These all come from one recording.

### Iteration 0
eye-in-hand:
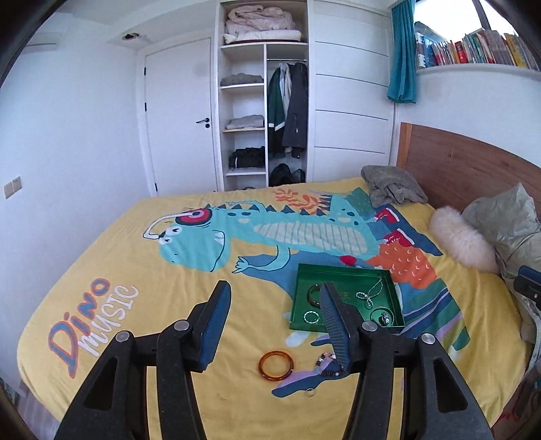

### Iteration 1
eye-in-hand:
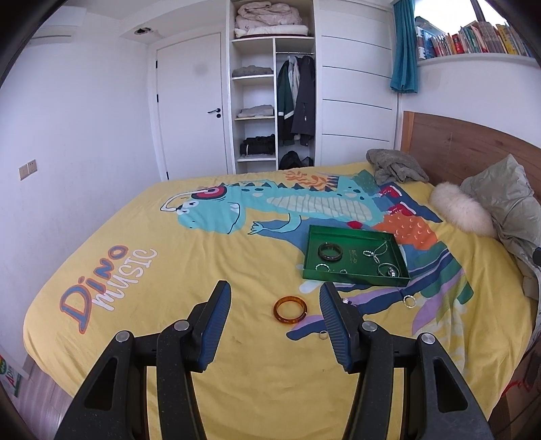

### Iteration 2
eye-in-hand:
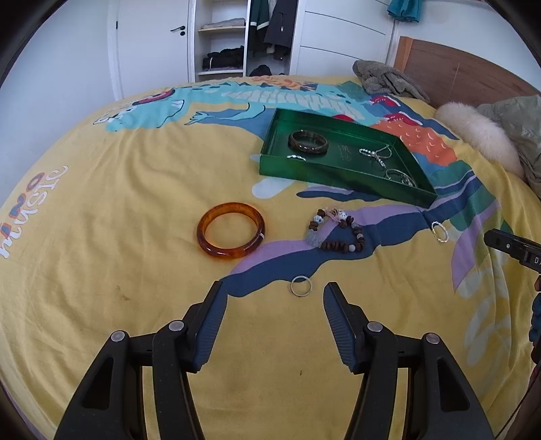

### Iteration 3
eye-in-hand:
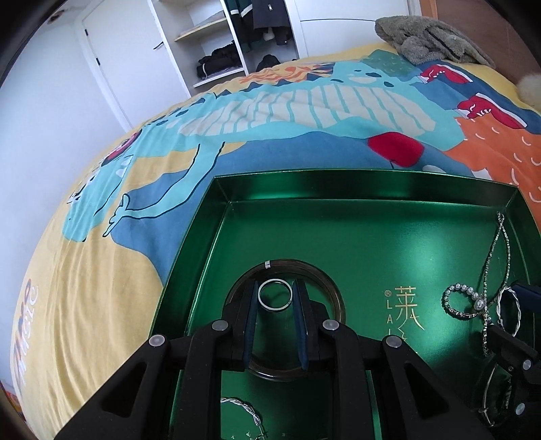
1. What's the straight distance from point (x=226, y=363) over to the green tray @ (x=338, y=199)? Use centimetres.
14.0
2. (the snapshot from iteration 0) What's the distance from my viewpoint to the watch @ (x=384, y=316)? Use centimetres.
46.4
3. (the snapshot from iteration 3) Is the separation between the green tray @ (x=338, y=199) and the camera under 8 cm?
No
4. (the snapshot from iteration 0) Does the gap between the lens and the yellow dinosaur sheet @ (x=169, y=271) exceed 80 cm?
No
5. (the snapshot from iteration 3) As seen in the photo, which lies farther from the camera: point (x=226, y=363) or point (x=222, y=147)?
point (x=222, y=147)
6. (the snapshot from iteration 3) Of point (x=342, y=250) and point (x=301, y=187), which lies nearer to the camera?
point (x=342, y=250)
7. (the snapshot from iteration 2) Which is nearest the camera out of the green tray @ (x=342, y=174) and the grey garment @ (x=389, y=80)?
green tray
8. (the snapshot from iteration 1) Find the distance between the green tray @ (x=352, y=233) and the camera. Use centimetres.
67.5
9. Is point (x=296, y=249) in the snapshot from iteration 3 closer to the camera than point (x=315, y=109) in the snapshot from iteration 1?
Yes
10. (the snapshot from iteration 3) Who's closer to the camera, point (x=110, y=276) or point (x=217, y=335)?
point (x=217, y=335)
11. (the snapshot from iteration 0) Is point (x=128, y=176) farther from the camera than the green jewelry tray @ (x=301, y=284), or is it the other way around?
point (x=128, y=176)
